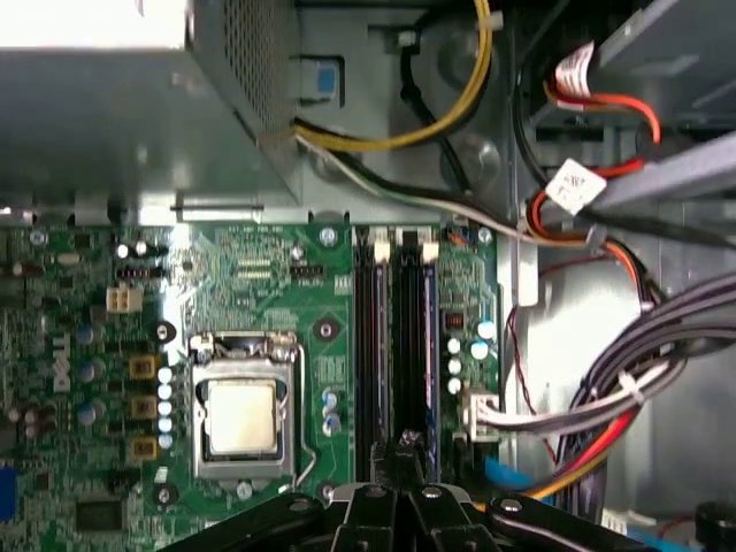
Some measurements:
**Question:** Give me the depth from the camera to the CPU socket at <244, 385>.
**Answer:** approx. 20.4cm

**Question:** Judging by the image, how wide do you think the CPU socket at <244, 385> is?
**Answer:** approx. 4.5cm

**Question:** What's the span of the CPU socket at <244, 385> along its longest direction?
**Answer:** approx. 6.5cm

